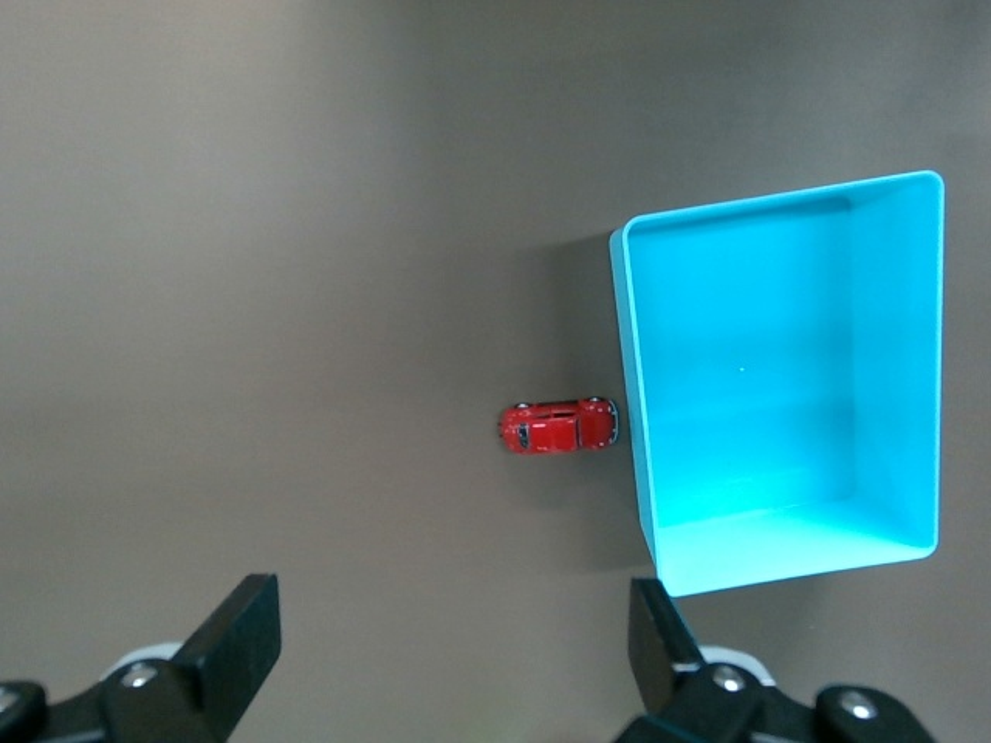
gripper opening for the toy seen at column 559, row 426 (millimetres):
45
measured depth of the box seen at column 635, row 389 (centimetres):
50.1
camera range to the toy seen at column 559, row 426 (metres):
0.539
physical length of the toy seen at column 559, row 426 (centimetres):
10.9
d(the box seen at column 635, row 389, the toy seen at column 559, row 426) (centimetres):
7.9
